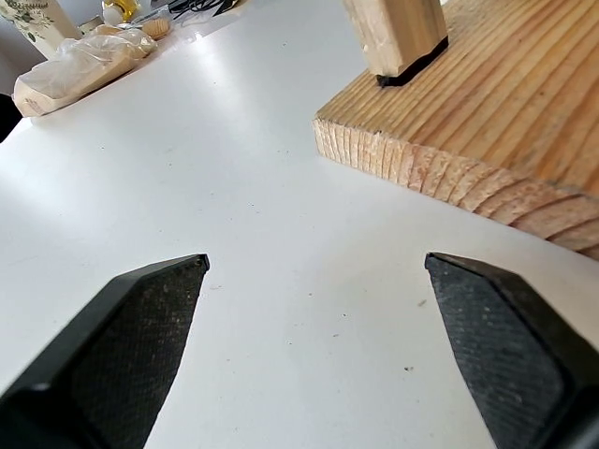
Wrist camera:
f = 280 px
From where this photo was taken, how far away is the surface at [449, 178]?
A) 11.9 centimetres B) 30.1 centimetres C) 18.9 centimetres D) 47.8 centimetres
A
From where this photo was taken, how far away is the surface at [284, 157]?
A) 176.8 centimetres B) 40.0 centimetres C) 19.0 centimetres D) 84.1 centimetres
C
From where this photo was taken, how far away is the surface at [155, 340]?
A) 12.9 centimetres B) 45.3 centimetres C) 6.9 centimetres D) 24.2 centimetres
C
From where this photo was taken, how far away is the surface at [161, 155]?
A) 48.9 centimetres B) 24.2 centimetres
B
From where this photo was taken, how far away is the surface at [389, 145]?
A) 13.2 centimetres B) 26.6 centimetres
A
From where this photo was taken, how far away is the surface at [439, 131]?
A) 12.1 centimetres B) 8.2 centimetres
A
